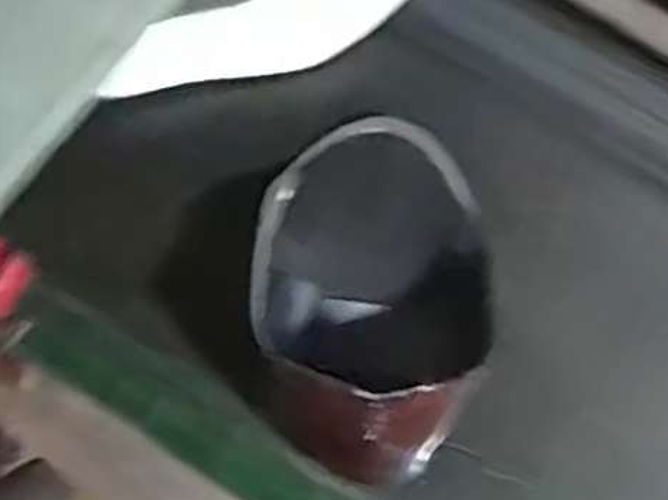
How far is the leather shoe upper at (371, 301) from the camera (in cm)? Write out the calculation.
Opposite edges: (360, 117), (381, 488)
True size ≈ 26.5 cm
Size in the image = √((381 − 360)² + (488 − 117)²) = 372 px
Focal length ≈ 860 px
Depth = focal length × true size ÷ size in the image = 860 × 26.5 ÷ 372 = 61.3 cm
